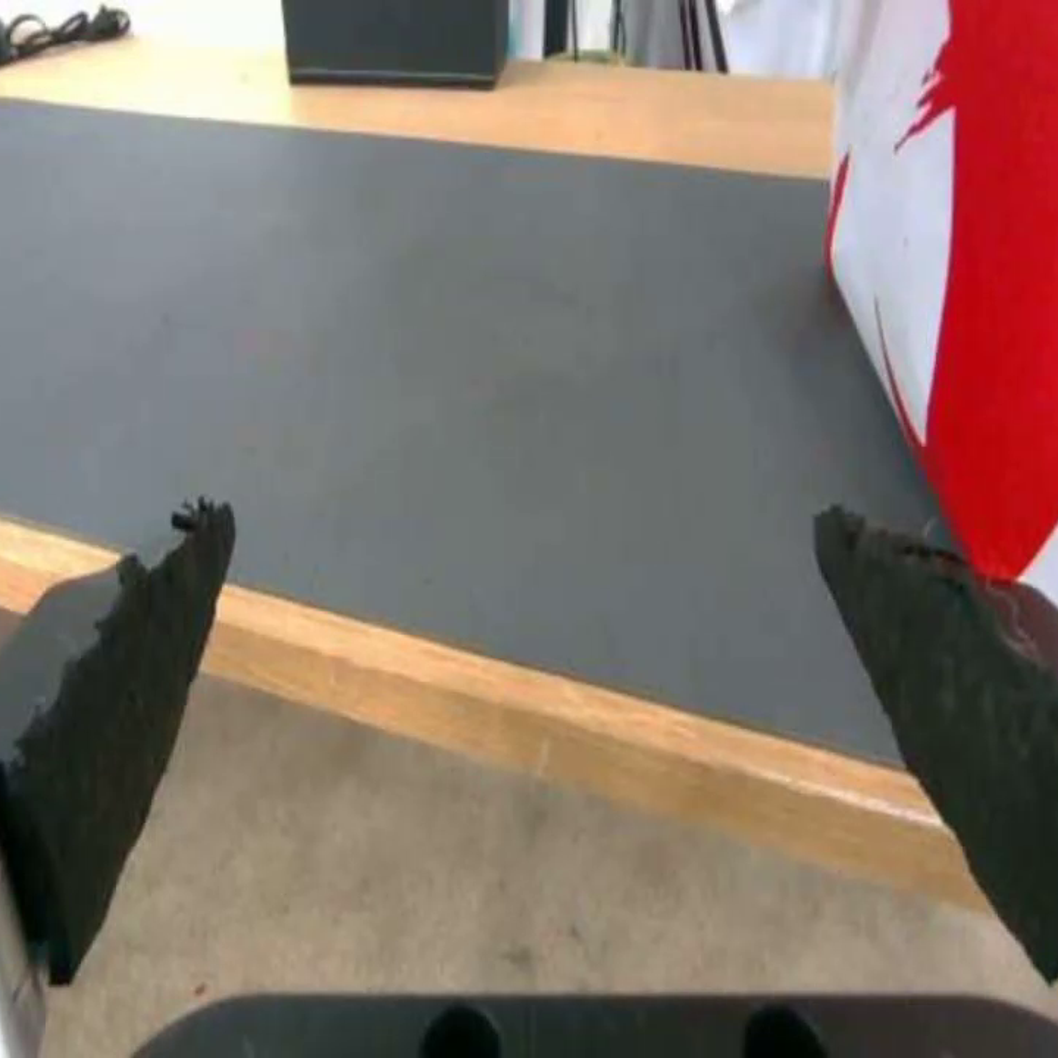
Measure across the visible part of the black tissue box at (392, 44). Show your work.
True size ~ 23.0 cm
Edges: (287, 44), (507, 44)
Apparent size = 507 - 287 = 220 px
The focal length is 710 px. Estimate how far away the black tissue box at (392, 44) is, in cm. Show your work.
Depth = focal length * true size / apparent size = 710 * 23.0 / 220 = 74.2 cm
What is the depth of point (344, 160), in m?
0.526
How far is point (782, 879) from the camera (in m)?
1.006
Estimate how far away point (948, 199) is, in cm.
22.6
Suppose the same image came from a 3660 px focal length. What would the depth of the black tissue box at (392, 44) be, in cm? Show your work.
Depth = focal length * true size / apparent size = 3660 * 23.0 / 220 = 382.6 cm
